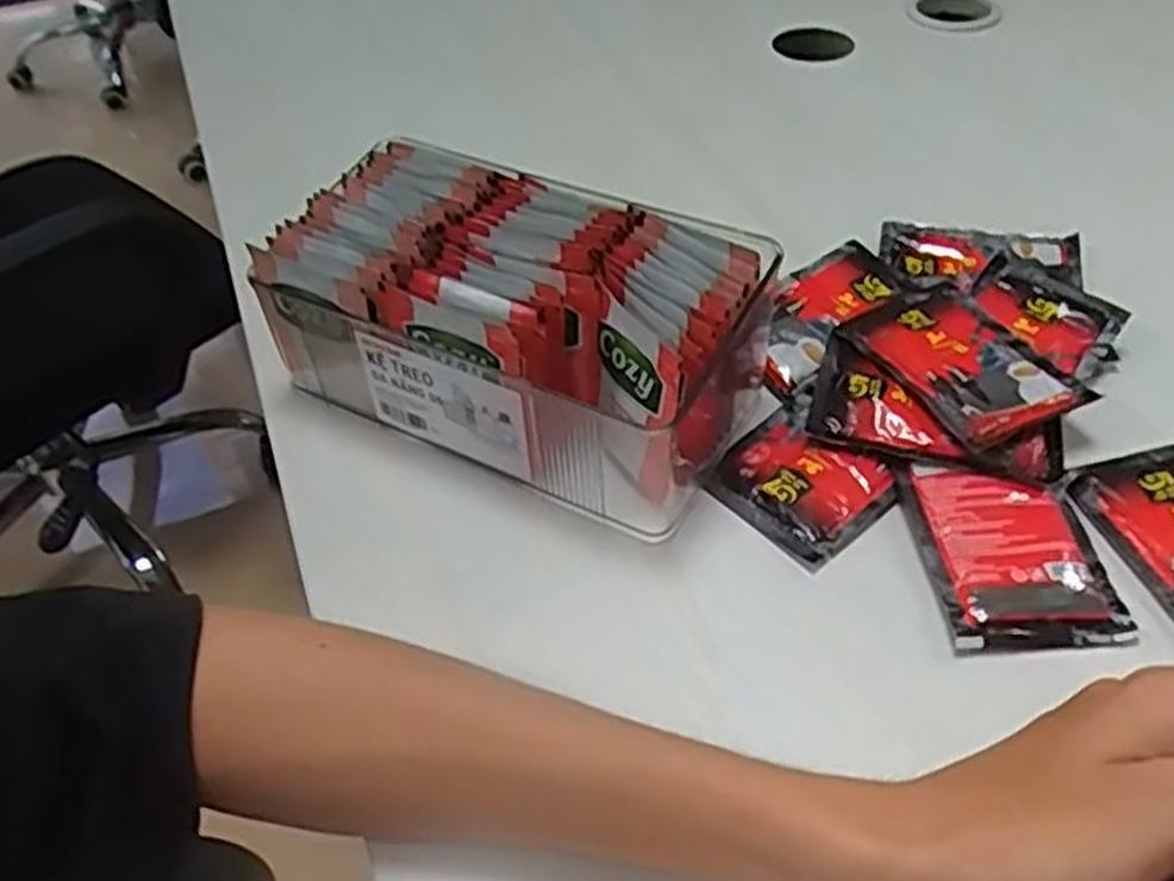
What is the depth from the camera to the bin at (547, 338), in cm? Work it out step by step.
Opposite edges: (246, 246), (721, 449)
True size parallel to the image plane ~ 22.9 cm
Size in pixels = sqrt((721 - 246)**2 + (449 - 246)**2) = 517 px
Focal length ~ 950 px
Distance from the camera = focal length * true size / size in pixels = 950 * 22.9 / 517 = 42.1 cm
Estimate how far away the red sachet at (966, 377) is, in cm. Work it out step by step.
Opposite edges: (838, 331), (1096, 396)
True size parallel to the image plane ~ 12.0 cm
Size in pixels = sqrt((1096 - 838)**2 + (396 - 331)**2) = 266 px
Distance from the camera = focal length * true size / size in pixels = 950 * 12.0 / 266 = 42.9 cm
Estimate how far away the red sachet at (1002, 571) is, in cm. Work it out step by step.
Opposite edges: (896, 469), (1135, 640)
True size parallel to the image plane ~ 11.3 cm
Size in pixels = sqrt((1135 - 896)**2 + (640 - 469)**2) = 294 px
Distance from the camera = focal length * true size / size in pixels = 950 * 11.3 / 294 = 36.5 cm
